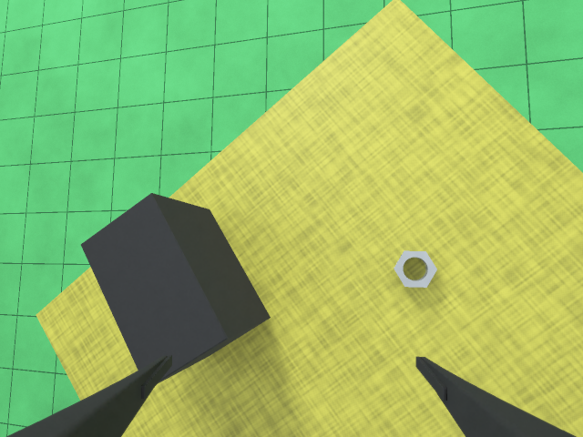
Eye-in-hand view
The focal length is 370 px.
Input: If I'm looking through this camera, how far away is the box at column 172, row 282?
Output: About 23.5cm.
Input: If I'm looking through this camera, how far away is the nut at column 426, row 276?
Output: About 26.6cm.
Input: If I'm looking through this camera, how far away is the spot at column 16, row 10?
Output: About 41.3cm.
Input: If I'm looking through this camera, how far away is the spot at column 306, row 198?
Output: About 30.8cm.
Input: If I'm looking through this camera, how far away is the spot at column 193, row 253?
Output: About 24.8cm.
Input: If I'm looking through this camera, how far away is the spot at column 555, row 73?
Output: About 27.2cm.
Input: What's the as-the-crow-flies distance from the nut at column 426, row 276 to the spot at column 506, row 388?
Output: About 9.3cm.
